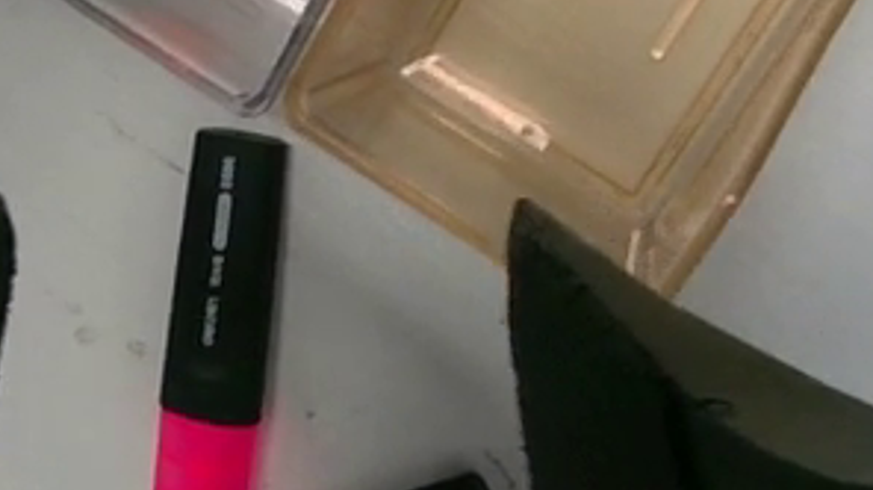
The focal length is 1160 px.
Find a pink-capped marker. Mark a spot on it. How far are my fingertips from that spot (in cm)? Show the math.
Where the fingertips would meet: at (255, 223), depth ≈ 14.9 cm
Pink-capped marker: at (216, 373), depth ≈ 29.1 cm
Ahead = object depth - fingertip depth = 29.1 - 14.9 = 14.2 cm
Right of the fingertips ≈ -1.6 cm
Down from the fingertips ≈ 5.4 cm
Distance = sqrt(ahead^2 + right^2 + down^2) = sqrt(14.2^2 + (-1.6)^2 + 5.4^2) = 15.3 cm
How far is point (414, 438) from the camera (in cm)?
29.3
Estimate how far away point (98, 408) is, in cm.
32.2
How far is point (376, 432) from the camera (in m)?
0.296
